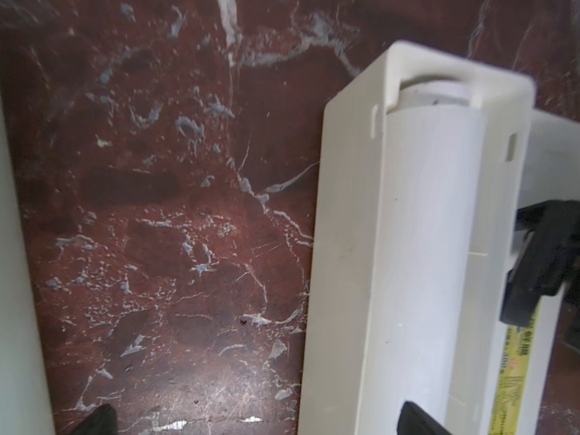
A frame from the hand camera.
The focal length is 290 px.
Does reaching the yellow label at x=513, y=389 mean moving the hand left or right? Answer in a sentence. To center on the yellow label at x=513, y=389, the arm must translate right.
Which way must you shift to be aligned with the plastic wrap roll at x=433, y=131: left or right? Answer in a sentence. In this image, the plastic wrap roll at x=433, y=131 sits on the gripper's right.
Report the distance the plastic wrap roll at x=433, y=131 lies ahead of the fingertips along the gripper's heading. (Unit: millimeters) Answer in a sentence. Along where the gripper points, the separation between its tips and the plastic wrap roll at x=433, y=131 is 80 mm.
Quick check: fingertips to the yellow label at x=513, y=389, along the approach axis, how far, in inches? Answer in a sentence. The along-axis distance from the fingertips to the yellow label at x=513, y=389 works out to 3.4 in.
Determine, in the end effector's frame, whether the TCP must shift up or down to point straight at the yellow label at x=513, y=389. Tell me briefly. Move down.
